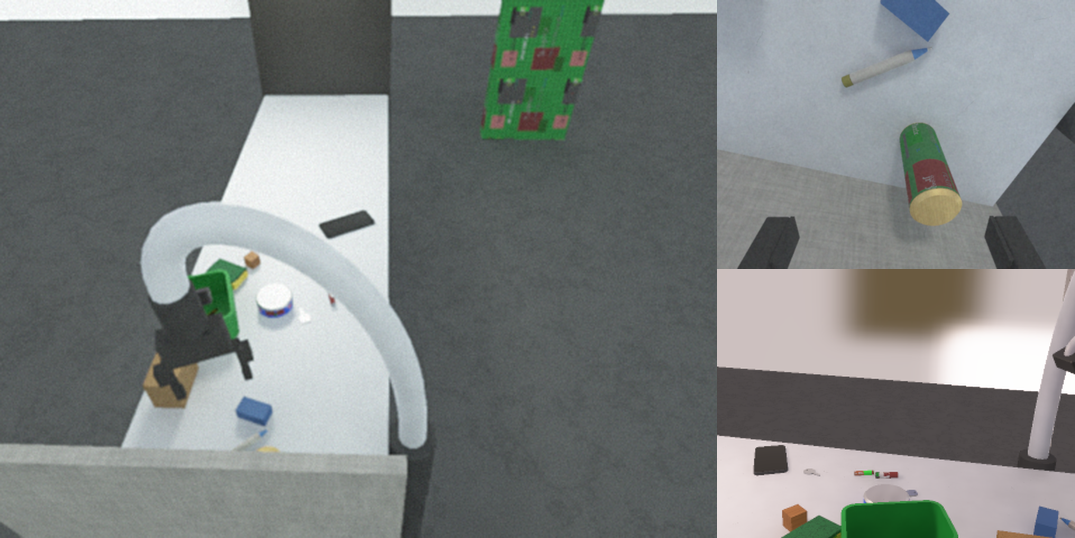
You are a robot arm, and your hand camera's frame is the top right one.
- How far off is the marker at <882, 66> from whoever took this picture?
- About 286 millimetres
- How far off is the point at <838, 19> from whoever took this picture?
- About 268 millimetres
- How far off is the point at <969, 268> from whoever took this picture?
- About 326 millimetres
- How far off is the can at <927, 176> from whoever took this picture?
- About 250 millimetres
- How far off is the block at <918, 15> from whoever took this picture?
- About 247 millimetres
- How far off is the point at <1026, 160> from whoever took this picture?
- About 397 millimetres
